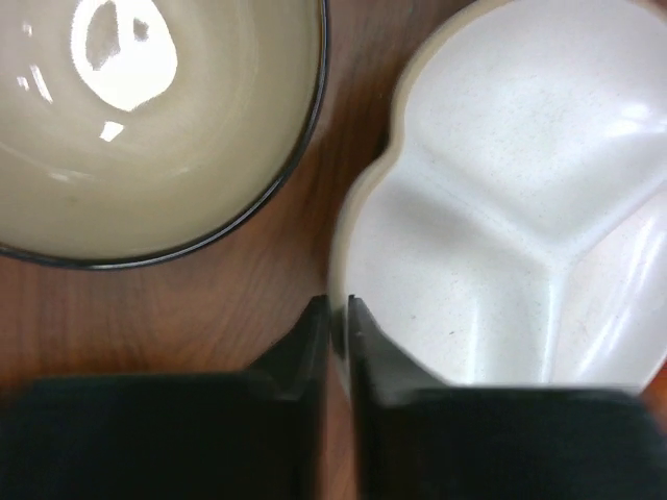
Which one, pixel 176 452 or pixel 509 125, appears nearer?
pixel 176 452

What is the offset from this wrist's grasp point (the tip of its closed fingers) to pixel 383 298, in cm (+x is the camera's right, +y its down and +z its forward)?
(1.8, -0.1, 2.0)

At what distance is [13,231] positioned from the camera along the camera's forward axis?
114 millimetres

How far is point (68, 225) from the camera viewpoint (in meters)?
0.123

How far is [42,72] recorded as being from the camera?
0.464 feet

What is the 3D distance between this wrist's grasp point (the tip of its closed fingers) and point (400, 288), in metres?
0.037

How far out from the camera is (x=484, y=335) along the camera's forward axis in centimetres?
20.2

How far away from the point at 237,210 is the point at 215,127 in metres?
0.043

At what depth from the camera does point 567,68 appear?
165 mm

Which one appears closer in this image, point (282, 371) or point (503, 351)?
point (282, 371)

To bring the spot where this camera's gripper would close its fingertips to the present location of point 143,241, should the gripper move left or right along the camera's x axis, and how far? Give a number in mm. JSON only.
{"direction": "left", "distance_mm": 59}

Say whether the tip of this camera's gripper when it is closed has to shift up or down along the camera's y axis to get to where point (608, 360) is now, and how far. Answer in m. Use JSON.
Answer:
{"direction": "down", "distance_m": 0.039}

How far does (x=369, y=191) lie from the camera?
0.149m

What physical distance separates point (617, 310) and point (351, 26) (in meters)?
0.196

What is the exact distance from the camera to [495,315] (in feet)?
0.663

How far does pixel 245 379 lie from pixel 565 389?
2.7cm

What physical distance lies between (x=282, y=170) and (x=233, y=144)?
0.027 m

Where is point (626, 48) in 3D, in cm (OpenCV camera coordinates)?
(11.5, -8.4, 16.3)

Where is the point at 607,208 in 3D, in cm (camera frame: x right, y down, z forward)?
(12.5, -2.2, 19.1)

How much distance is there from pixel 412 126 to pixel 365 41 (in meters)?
0.048

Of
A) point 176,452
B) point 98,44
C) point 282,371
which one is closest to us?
point 176,452

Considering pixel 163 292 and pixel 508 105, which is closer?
pixel 508 105

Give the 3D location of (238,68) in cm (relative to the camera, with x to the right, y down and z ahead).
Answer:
(-3.6, -6.6, 14.3)

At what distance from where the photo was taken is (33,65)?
0.459 ft

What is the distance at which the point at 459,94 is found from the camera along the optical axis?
0.532 ft

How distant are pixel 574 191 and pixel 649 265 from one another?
6.5cm

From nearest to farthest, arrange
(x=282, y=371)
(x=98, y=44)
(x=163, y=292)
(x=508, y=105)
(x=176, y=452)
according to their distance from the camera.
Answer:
(x=176, y=452) → (x=282, y=371) → (x=98, y=44) → (x=508, y=105) → (x=163, y=292)
